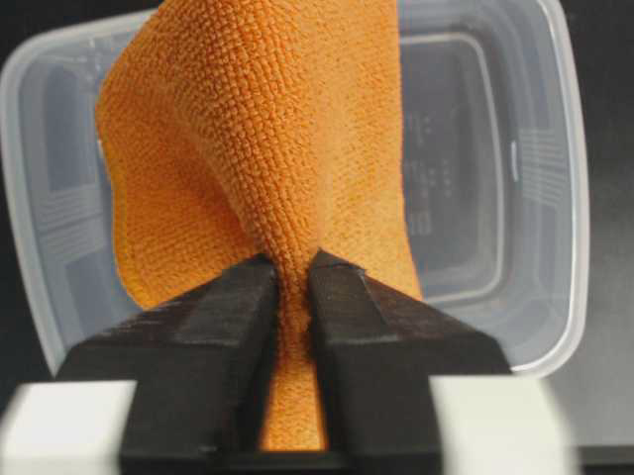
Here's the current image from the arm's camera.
- How far from the camera would you say the spot at (623, 163) is? Roughly is fine. Say it as you would aloud.
- Eleven inches
- How far from the camera would you say the spot at (465, 141) is? Roughly is fine. Say it as you would aloud.
- Eleven inches
- How far from the camera would you say the spot at (475, 152) is? Roughly is fine. Say it as you would aloud.
- Eleven inches
- How far from the camera would you say the spot at (448, 91) is? Roughly is fine. Say it as you would aloud.
- Eleven inches
- How far from the camera would you say the spot at (623, 347) is? Roughly is fine. Say it as you would aloud.
- Eleven inches
